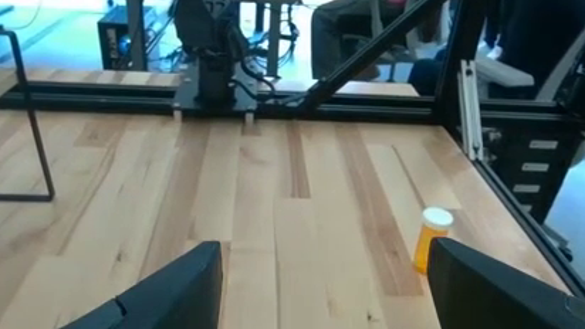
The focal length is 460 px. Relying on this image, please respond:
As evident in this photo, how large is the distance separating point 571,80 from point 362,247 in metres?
0.546

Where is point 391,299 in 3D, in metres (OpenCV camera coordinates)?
(0.087, 0.120, 0.405)

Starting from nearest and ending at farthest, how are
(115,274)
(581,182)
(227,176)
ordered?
(115,274), (227,176), (581,182)

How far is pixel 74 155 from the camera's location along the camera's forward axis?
1.908ft

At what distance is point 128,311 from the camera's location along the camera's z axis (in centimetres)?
6.8

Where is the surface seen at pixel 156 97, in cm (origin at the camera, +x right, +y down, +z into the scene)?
(-21.7, -10.7, 73.3)

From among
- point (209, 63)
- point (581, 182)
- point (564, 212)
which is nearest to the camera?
point (209, 63)

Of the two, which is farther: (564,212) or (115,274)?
(564,212)

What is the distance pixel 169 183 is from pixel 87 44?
3.378m

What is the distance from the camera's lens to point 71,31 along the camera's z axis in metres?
3.734

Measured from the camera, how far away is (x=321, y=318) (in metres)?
0.381

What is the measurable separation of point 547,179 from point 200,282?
862 millimetres

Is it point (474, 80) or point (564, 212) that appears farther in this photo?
point (564, 212)

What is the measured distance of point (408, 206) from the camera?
1.767ft

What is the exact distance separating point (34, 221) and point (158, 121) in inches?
10.44

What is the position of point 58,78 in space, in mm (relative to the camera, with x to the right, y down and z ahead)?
(-401, -147, 782)

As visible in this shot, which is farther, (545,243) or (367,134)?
(367,134)

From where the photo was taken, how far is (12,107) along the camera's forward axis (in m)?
0.686

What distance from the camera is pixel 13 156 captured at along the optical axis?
22.25 inches

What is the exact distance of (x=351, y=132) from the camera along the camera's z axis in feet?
2.320

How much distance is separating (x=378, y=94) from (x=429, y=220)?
1.443ft

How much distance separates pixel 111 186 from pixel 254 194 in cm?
16.6

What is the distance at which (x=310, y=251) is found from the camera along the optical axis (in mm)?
453
